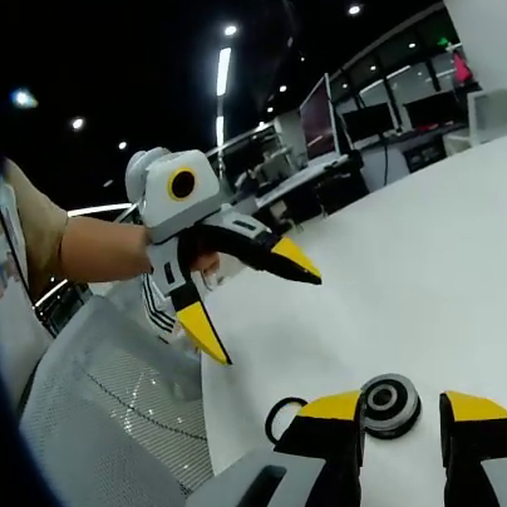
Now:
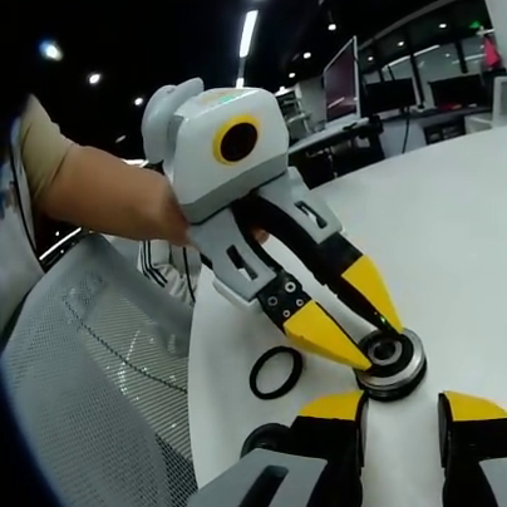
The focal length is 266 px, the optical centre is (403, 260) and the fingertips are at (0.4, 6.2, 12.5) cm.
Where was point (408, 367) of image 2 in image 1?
[404, 409]
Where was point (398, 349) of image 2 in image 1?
[394, 395]
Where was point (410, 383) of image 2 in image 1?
[407, 423]
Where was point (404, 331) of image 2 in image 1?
[398, 378]
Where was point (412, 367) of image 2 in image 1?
[407, 408]
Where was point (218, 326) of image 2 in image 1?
[231, 379]
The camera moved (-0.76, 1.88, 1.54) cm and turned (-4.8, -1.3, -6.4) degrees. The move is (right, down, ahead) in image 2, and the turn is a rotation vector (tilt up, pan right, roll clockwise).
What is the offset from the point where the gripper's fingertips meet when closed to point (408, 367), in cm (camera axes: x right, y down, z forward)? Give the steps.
In image 1: (404, 409)
Lens distortion: too large to triangulate
Estimated depth ~ 13.1 cm
Right of the camera ~ 0.3 cm
Down from the camera ~ 5.5 cm
Offset = (right, down, depth) - fingertips = (0.3, 5.5, 13.1) - (0.4, 6.2, 12.5) = (-0.1, -0.7, 0.6) cm
Between the fingers? maybe
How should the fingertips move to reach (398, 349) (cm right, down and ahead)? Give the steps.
In image 1: (394, 395)
Lens distortion: too large to triangulate
Estimated depth ~ 13.8 cm
Right of the camera ~ -0.3 cm
Down from the camera ~ 4.8 cm
Offset = (right, down, depth) - fingertips = (-0.3, 4.8, 13.8) - (0.4, 6.2, 12.5) = (-0.7, -1.4, 1.3) cm
Between the fingers? maybe
